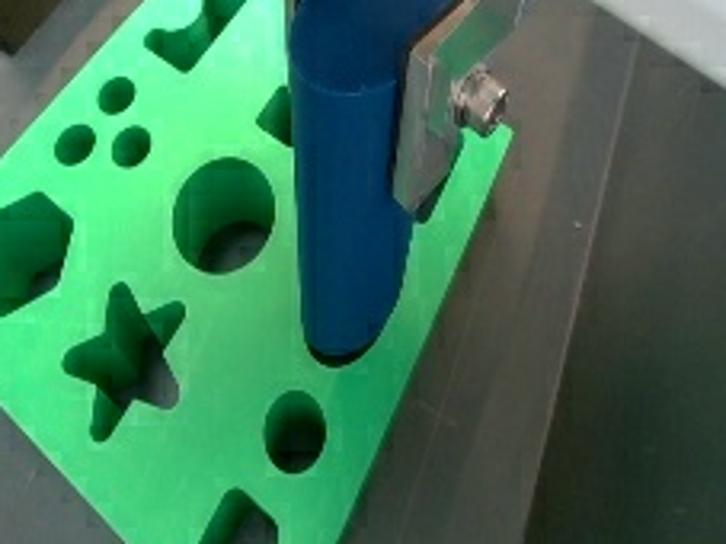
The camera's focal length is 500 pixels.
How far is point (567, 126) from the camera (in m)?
0.341
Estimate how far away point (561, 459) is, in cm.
24.3
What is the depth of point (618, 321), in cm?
25.0
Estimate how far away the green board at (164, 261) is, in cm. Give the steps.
Physical size ≈ 22.9 cm
Edges: (1, 162), (397, 404)
Size in pixels = sqrt((397 - 1)^2 + (404 - 162)^2) = 464 px
Depth = focal length * physical size / size in pixels = 500 * 22.9 / 464 = 24.7 cm
